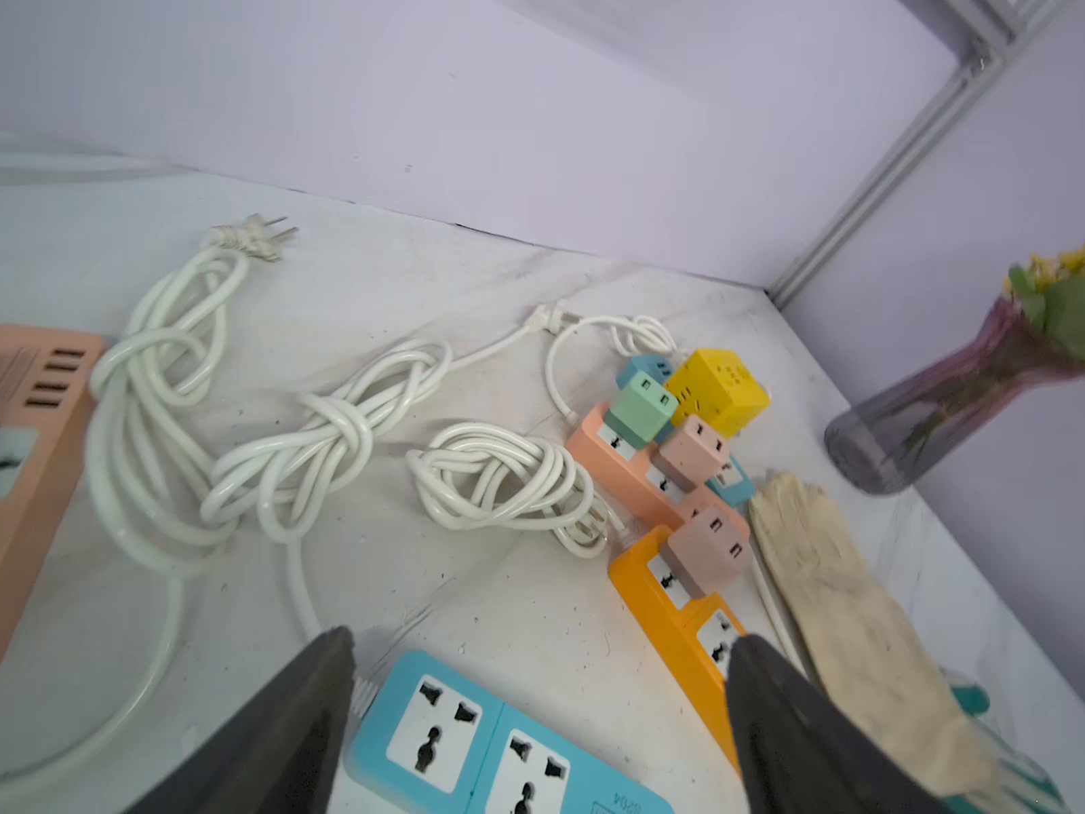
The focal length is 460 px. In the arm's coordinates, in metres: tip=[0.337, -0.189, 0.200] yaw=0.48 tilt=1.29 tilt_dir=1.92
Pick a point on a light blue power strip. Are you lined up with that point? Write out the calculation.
Light blue power strip: at (445, 750)
Where the gripper would land if lowered vertically: (404, 780)
Gap right in the picture ≈ 0.017 m
Gap up in the picture ≈ 0.010 m
Picture right, in the arm's axes = (cos(yaw), sin(yaw)) = (cos(0.48), sin(0.48)) = (0.887, 0.462)
Picture up, in the arm's axes = (-sin(yaw), cos(yaw)) = (-0.462, 0.887)
Move = gap right × picture right + gap up × picture up = 0.017 × (0.887, 0.462) + 0.010 × (-0.462, 0.887) = (0.010, 0.017) m
Target = tip + move = (0.337, -0.189) + (0.010, 0.017) = (0.347, -0.172) m
Length of the move = √(0.010² + 0.017²) = 0.01972 m
Lined up (within 0.02 m)? 0.01972 < 0.02, so yes
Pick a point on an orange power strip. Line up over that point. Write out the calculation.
Orange power strip: at (694, 629)
Where the gripper would land if lowered vertically: (404, 780)
Gap right in the picture ≈ 0.171 m
Gap up in the picture ≈ 0.081 m
Picture right, in the arm's axes = (cos(yaw), sin(yaw)) = (cos(0.48), sin(0.48)) = (0.887, 0.462)
Picture up, in the arm's axes = (-sin(yaw), cos(yaw)) = (-0.462, 0.887)
Move = gap right × picture right + gap up × picture up = 0.171 × (0.887, 0.462) + 0.081 × (-0.462, 0.887) = (0.114, 0.151) m
Target = tip + move = (0.337, -0.189) + (0.114, 0.151) = (0.451, -0.038) m
Length of the move = √(0.114² + 0.151²) = 0.189 m
Lined up already (within 0.02 m)? 0.189 ≥ 0.02, so no
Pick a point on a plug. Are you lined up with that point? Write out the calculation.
Plug: at (689, 456)
Where the gripper would land if lowered vertically: (404, 780)
Gap right in the picture ≈ 0.171 m
Gap up in the picture ≈ 0.190 m
Picture right, in the arm's axes = (cos(yaw), sin(yaw)) = (cos(0.48), sin(0.48)) = (0.887, 0.462)
Picture up, in the arm's axes = (-sin(yaw), cos(yaw)) = (-0.462, 0.887)
Move = gap right × picture right + gap up × picture up = 0.171 × (0.887, 0.462) + 0.190 × (-0.462, 0.887) = (0.064, 0.248) m
Target = tip + move = (0.337, -0.189) + (0.064, 0.248) = (0.401, 0.059) m
Length of the move = √(0.064² + 0.248²) = 0.256 m
Lined up (within 0.02 m)? 0.256 ≥ 0.02, so no
